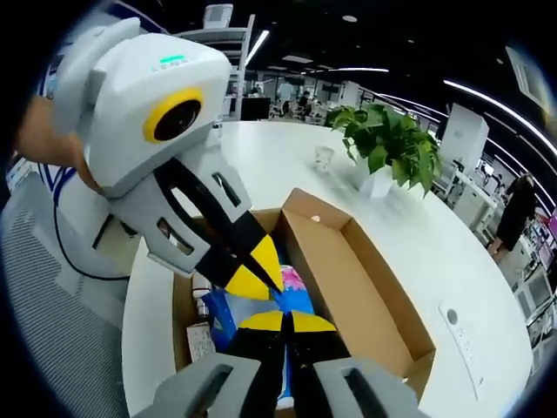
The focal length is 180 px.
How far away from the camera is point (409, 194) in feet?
2.146

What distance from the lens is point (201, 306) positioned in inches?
8.22

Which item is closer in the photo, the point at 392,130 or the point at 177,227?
the point at 177,227

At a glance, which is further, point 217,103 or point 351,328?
point 351,328

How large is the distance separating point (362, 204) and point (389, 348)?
41.7 cm

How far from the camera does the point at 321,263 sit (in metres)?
0.231

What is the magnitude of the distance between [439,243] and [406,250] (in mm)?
190

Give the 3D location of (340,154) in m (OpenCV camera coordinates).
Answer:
(0.282, -0.359, 0.874)

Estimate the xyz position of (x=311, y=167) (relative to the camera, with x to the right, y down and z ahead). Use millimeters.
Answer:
(94, -211, 661)

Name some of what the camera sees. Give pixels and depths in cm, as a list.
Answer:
- potted plant (387, 144): 40.5 cm

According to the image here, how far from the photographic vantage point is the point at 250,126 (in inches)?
45.13

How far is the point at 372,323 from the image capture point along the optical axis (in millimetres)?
197

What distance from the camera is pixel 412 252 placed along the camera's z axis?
0.382 metres

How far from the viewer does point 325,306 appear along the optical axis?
0.174 meters

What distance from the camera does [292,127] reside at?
1.272m

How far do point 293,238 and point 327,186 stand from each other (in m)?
0.361

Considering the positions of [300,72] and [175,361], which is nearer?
[175,361]

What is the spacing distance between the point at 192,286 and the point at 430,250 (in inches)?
22.13
